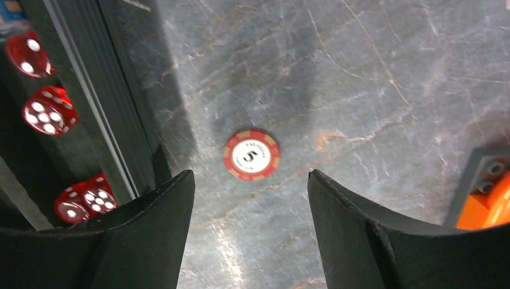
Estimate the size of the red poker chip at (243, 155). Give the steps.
Actual span ≈ 3.9 cm
Edge pixels: (223, 155), (279, 155)
Apparent span = 279 - 223 = 56 px
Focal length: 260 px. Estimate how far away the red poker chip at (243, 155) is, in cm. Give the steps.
Depth = focal length · actual span / apparent span = 260 · 3.9 / 56 = 18.1 cm
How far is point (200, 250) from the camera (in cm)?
22.8
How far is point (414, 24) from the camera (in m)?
0.15
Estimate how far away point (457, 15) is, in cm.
14.6
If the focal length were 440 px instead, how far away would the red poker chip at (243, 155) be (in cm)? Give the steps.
Depth = focal length · actual span / apparent span = 440 · 3.9 / 56 = 30.6 cm
